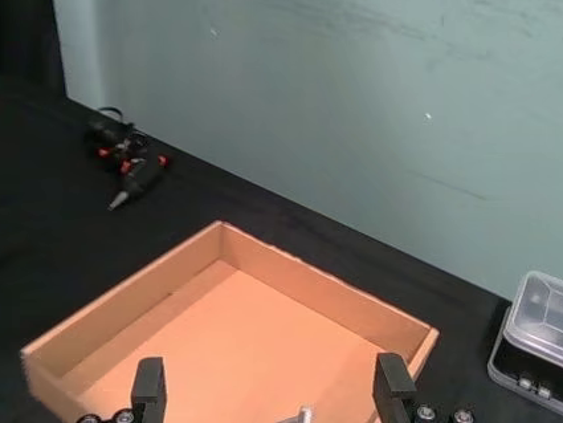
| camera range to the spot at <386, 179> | 32.6 inches |
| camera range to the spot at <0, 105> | 27.7 inches |
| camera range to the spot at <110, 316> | 14.6 inches |
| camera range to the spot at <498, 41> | 25.9 inches |
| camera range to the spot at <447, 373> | 16.0 inches |
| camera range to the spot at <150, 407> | 5.6 inches |
